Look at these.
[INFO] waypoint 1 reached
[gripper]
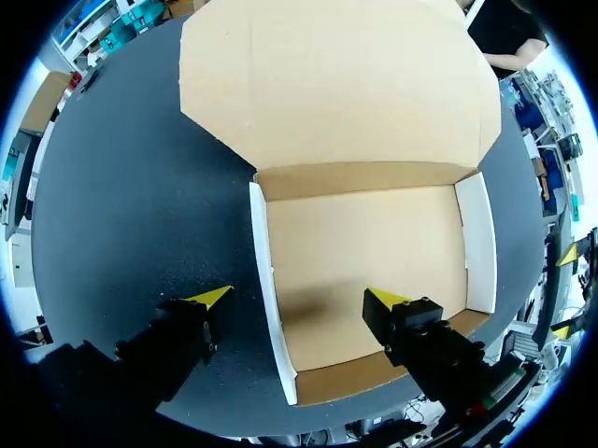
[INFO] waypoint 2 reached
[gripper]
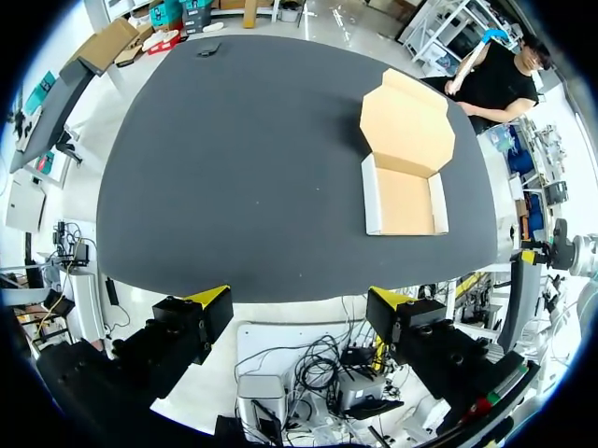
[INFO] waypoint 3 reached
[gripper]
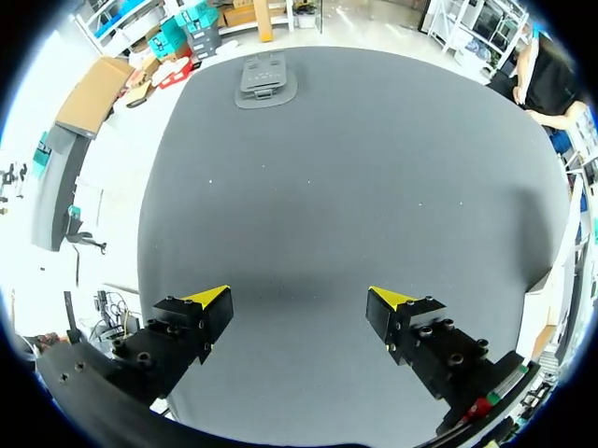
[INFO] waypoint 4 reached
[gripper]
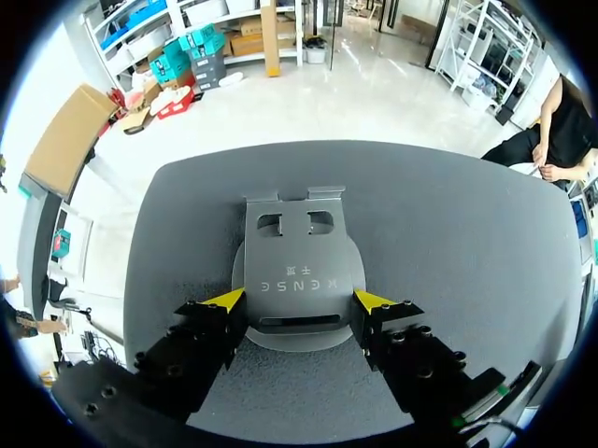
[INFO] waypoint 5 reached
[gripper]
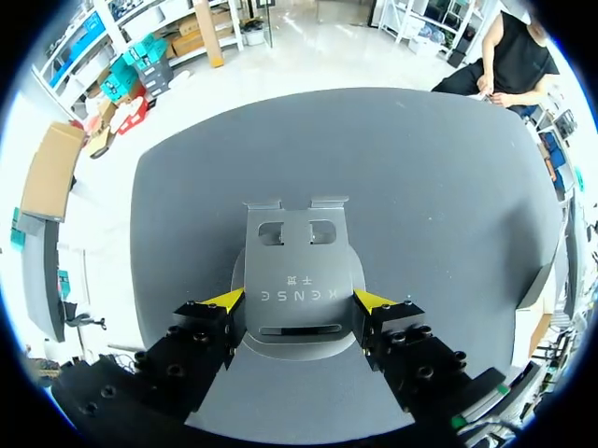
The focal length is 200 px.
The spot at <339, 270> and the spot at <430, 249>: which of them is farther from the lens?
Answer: The spot at <430, 249>
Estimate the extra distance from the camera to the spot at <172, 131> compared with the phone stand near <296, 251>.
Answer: 1.020 metres
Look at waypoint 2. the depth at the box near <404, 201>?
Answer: 0.367 metres
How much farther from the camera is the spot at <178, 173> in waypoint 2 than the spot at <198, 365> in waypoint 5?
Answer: 0.244 metres
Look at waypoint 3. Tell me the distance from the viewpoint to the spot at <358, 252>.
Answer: 0.166 metres
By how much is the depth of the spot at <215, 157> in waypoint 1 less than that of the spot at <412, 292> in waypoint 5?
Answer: 0.031 metres
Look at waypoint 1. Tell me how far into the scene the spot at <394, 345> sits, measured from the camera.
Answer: 0.063 metres
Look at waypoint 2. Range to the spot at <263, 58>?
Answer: 0.373 metres
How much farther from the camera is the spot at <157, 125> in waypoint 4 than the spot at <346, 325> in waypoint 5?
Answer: 1.213 metres
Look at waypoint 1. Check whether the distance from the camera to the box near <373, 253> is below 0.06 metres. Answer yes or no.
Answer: No
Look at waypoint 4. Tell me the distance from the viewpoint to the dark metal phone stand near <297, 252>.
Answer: 0.105 metres
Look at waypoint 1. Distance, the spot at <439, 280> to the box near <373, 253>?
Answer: 0.077 metres
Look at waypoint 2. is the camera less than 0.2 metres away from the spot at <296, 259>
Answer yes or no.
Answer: No
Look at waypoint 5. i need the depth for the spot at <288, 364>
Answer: 0.154 metres
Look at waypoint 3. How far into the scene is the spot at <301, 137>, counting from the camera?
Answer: 0.194 metres
